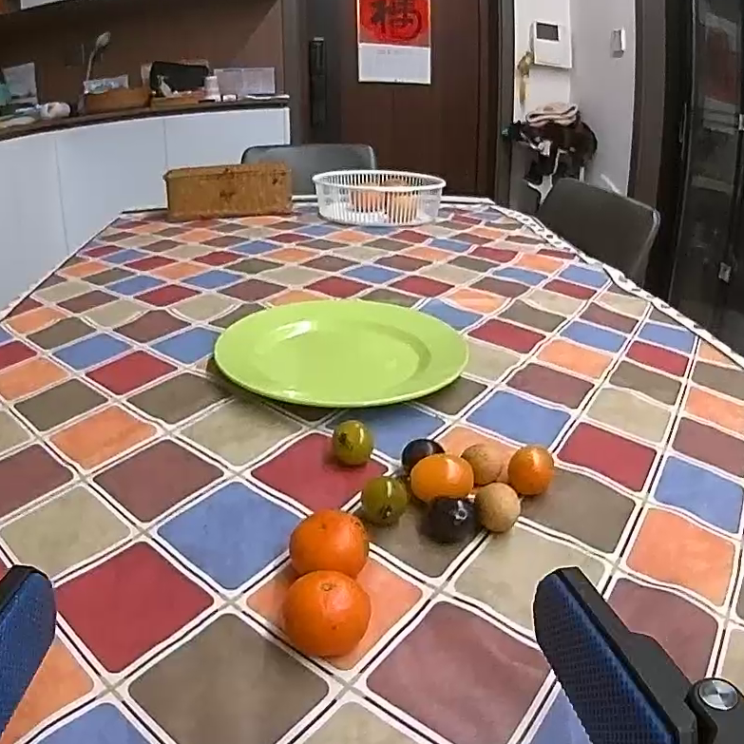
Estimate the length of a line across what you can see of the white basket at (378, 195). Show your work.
Actual span ≈ 24.1 cm
Edges: (315, 197), (442, 197)
Apparent span = 442 - 315 = 127 px
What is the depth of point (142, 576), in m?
0.30
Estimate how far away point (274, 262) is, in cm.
82.4
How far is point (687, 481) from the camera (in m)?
0.35
